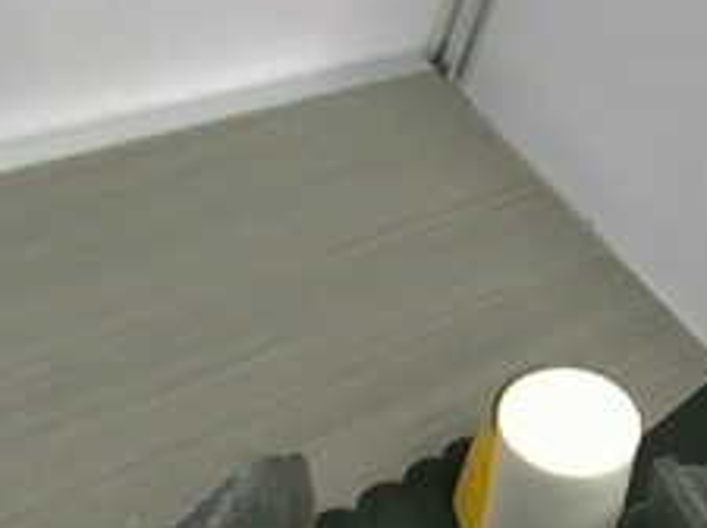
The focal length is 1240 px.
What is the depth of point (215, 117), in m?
0.886
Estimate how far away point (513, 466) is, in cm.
13.4
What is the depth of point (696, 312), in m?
0.907
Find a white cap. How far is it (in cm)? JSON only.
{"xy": [570, 429], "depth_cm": 13.4}
